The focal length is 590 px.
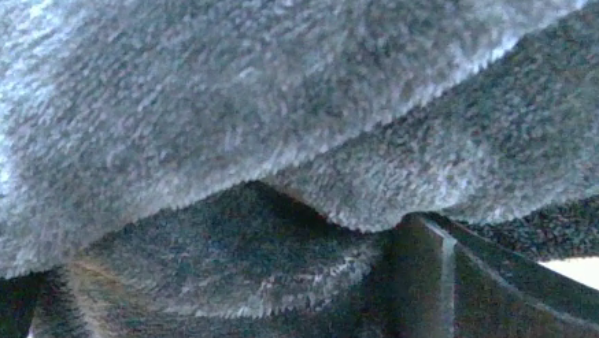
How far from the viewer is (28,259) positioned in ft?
0.305

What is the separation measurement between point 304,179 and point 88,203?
0.117 ft

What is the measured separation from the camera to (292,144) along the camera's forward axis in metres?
0.088

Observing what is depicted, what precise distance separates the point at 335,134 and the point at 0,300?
75mm

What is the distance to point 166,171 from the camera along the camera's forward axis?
88 millimetres

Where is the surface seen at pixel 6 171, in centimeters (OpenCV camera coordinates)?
(-4.6, 0.1, 8.8)

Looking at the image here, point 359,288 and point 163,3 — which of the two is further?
point 359,288

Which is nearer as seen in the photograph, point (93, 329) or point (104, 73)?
point (104, 73)

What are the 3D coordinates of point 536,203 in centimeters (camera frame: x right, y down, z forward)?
(4.0, 0.6, 10.6)

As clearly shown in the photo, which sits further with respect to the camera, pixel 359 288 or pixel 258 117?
pixel 359 288

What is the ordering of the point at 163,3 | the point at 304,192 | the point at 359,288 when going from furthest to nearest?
1. the point at 359,288
2. the point at 304,192
3. the point at 163,3

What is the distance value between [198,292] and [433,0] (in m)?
0.063

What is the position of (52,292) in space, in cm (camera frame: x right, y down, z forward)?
(-5.3, 2.6, 12.3)

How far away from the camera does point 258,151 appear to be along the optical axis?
0.088 m

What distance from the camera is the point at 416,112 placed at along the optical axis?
100 mm

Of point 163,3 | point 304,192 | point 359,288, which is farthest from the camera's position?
point 359,288

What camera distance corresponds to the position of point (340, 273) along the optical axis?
116 mm

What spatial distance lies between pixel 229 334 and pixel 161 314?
0.048 feet

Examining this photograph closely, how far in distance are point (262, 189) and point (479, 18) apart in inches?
1.99

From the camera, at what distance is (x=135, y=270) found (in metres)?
0.104

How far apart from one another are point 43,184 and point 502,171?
0.075 m

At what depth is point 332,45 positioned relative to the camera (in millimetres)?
85

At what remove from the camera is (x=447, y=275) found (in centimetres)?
10.6
